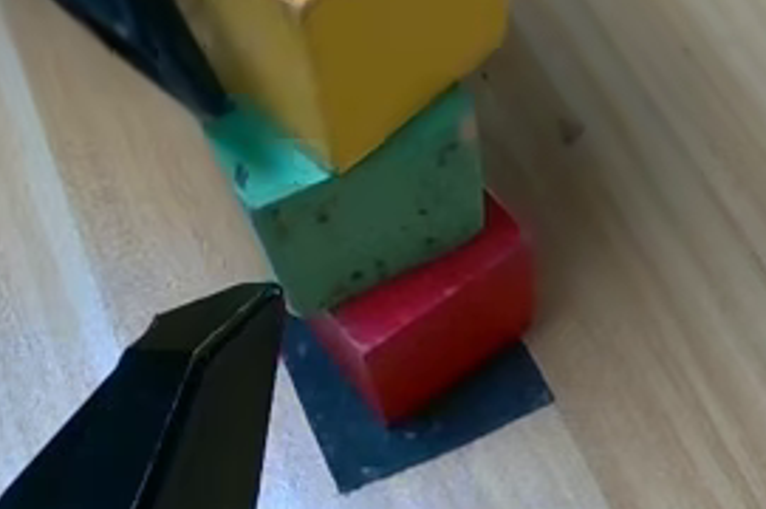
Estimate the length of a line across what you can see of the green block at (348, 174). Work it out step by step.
Actual span ≈ 4.0 cm
Opposite edges: (253, 220), (473, 115)
Span in pixels = √((473 - 253)² + (220 - 115)²) = 244 px
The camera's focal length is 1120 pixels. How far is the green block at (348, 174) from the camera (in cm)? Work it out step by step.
Distance = focal length × actual span / span in pixels = 1120 × 4.0 / 244 = 18.4 cm
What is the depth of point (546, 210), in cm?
26.6
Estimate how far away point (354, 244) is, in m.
0.194
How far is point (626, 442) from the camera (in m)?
0.236
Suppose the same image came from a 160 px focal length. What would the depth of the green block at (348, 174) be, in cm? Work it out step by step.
Distance = focal length × actual span / span in pixels = 160 × 4.0 / 244 = 2.6 cm
